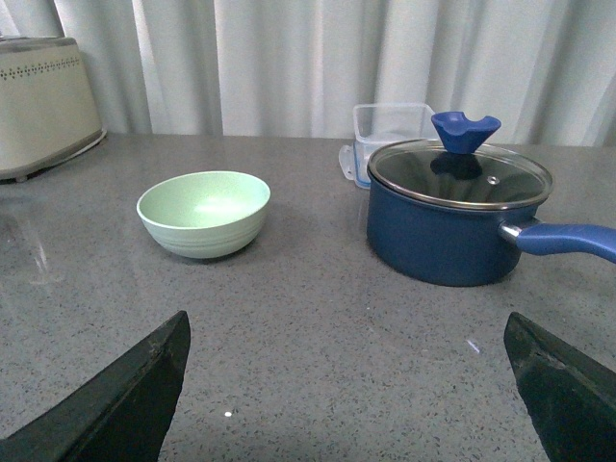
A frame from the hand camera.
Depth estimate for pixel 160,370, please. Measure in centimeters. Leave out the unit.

8.2

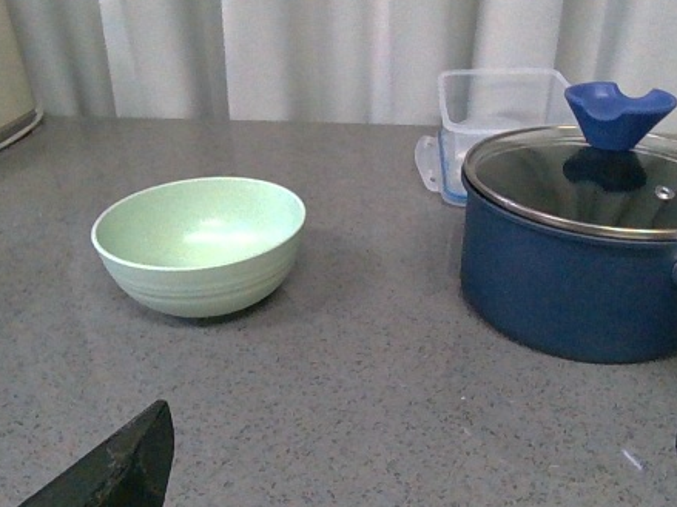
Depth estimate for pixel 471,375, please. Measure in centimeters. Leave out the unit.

34.4

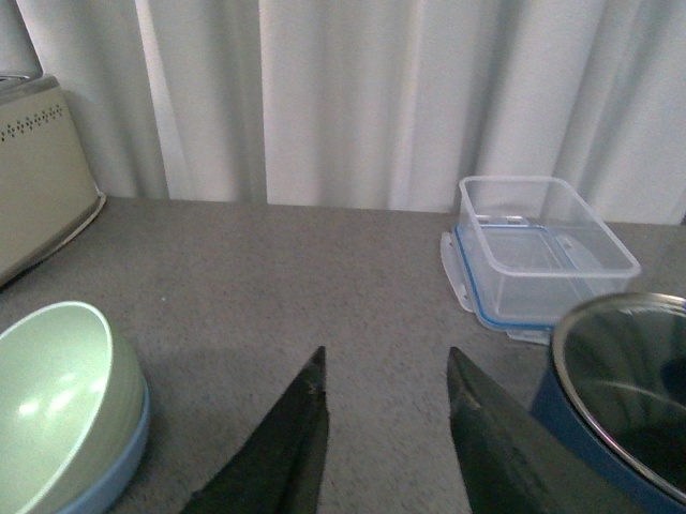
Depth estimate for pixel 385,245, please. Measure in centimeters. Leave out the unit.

54.0

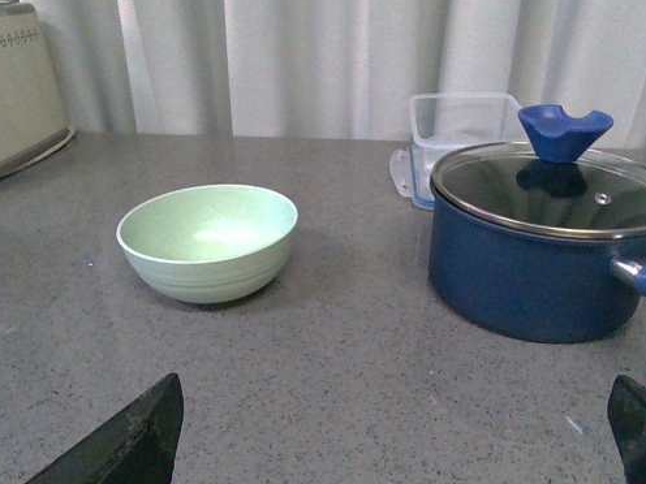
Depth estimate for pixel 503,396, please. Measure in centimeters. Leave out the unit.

30.4

